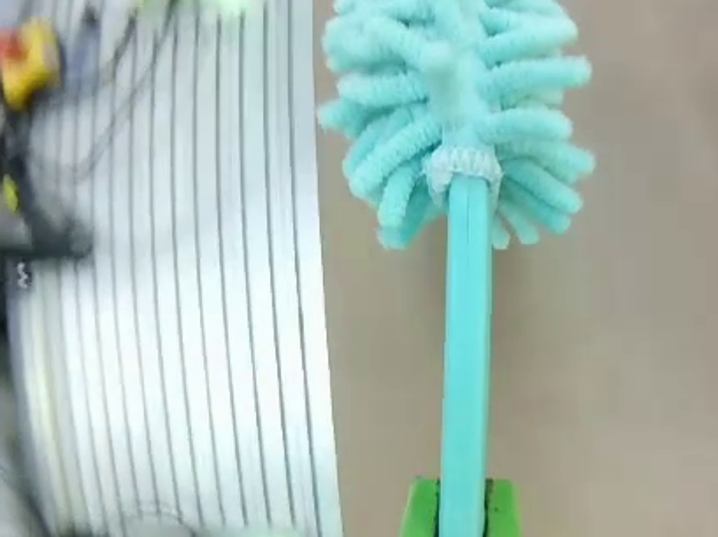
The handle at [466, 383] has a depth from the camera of 0.139 metres.
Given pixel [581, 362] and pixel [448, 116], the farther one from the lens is pixel [581, 362].
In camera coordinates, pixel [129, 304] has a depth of 0.706 metres.
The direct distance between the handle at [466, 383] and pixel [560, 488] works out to 0.380 metres.
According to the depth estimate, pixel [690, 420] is 0.430 metres from the camera.
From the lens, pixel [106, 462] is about 0.748 metres away.
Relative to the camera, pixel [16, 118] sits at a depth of 0.745 metres.
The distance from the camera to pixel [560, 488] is 0.464 metres.
